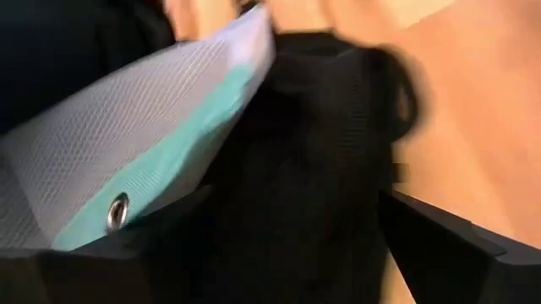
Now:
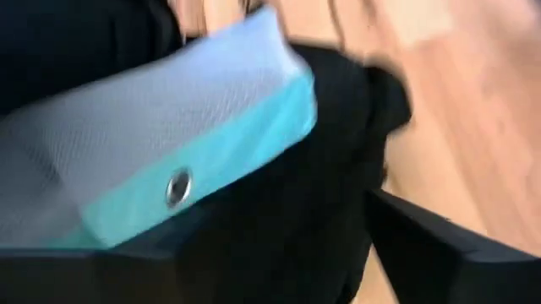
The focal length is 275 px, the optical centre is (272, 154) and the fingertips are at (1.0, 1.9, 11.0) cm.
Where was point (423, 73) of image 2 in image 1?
[427, 53]
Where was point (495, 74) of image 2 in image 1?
[516, 45]
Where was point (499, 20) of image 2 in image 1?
out of view
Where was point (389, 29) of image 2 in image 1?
[386, 11]
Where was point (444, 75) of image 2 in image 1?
[452, 53]
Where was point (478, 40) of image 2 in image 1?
[490, 9]
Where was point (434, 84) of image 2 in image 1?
[441, 64]
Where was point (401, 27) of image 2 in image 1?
[398, 8]
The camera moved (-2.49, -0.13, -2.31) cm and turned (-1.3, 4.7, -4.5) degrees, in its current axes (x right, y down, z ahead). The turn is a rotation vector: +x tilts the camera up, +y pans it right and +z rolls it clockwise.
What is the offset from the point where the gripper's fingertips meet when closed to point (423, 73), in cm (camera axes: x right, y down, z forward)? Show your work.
Match in image 1: (427, 53)
Lens distortion: small
Without the rotation = (427, 53) rotated by (1.3, -4.7, 4.5) degrees = (407, 62)
Parallax in x = 407 - 423 = -16 px
Pixels from centre = 407 - 272 = 135 px
Depth = (focal length * move right - pixels from centre * move ahead) / parallax = (275 * (-2.49) - 135 * (-2.31)) / (-16) = (-684.75 - (-311.85)) / (-16) = -372.9 / (-16) = 23.3 cm
Right of the camera ~ 12.9 cm
Down from the camera ~ -7.0 cm
From the fingertips = (right, down, depth) - fingertips = (12.9, -7.0, 23.3) - (1.0, 1.9, 11.0) = (11.9, -8.9, 12.3) cm
Is that point where the fingertips would close? no
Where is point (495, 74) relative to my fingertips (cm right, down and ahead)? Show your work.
Match in image 1: (516, 45)
Lens distortion: small
Without the rotation = (516, 45) rotated by (1.3, -4.7, 4.5) degrees = (487, 63)
Parallax in y = 63 - 74 = -11 px
Pixels from centre = 63 - 154 = -91 px
Depth = (focal length * move down - pixels from centre * move ahead) / parallax = (275 * (-0.13) - (-91) * (-2.31)) / (-11) = (-35.75 - 210.21) / (-11) = -245.96 / (-11) = 22.4 cm
Right of the camera ~ 18.5 cm
Down from the camera ~ -6.6 cm
From the fingertips = (right, down, depth) - fingertips = (18.5, -6.6, 22.4) - (1.0, 1.9, 11.0) = (17.5, -8.5, 11.4) cm
Is that point where the fingertips would close? no
